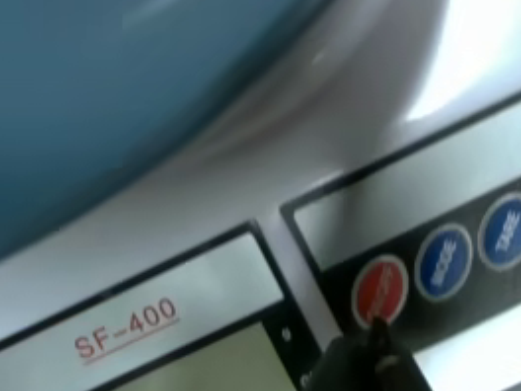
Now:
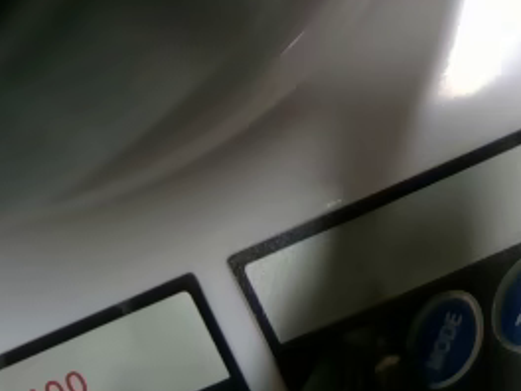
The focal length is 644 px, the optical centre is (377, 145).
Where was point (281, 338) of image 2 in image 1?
[321, 267]
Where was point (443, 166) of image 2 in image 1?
[436, 133]
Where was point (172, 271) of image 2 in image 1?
[239, 217]
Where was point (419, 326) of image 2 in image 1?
[423, 252]
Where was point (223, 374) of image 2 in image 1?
[279, 295]
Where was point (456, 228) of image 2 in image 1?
[449, 178]
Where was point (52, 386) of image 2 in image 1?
[148, 310]
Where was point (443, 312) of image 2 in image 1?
[441, 241]
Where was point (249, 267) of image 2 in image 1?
[296, 213]
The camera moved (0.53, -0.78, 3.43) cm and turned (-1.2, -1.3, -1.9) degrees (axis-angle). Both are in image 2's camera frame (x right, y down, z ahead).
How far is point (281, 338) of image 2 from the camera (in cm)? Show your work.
In image 1: (321, 267)
Lens distortion: small
With the camera's turn undone = (321, 267) rotated by (1.2, 1.3, 1.9) degrees = (332, 251)
Disparity in y = 251 - 338 = -87 px
Pixels from centre = 251 - 145 = 106 px
Depth = (focal length * move down - pixels from centre * move ahead) / disparity = (644 * (-0.78) - 106 * 3.43) / (-87) = (-502.32 - 363.58) / (-87) = -865.9 / (-87) = 10.0 cm
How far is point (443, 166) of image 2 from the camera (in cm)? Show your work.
In image 1: (436, 133)
Lens distortion: small
With the camera's turn undone = (436, 133) rotated by (1.2, 1.3, 1.9) degrees = (451, 122)
Disparity in y = 122 - 166 = -44 px
Pixels from centre = 122 - 145 = -23 px
Depth = (focal length * move down - pixels from centre * move ahead) / disparity = (644 * (-0.78) - (-23) * 3.43) / (-44) = (-502.32 - (-78.89)) / (-44) = -423.43 / (-44) = 9.6 cm
